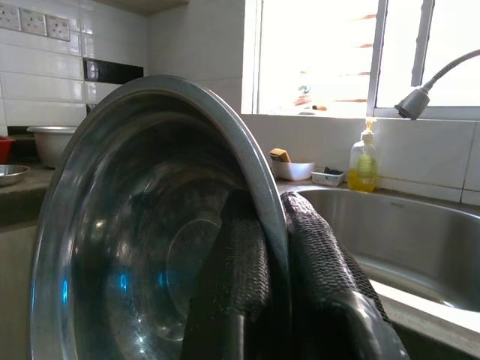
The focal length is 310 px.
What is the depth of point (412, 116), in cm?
56.5
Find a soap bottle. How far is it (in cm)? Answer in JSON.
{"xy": [364, 154], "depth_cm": 79.3}
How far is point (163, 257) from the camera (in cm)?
16.4
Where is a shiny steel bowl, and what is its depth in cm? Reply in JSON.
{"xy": [129, 224], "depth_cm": 16.9}
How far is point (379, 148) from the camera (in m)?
0.830
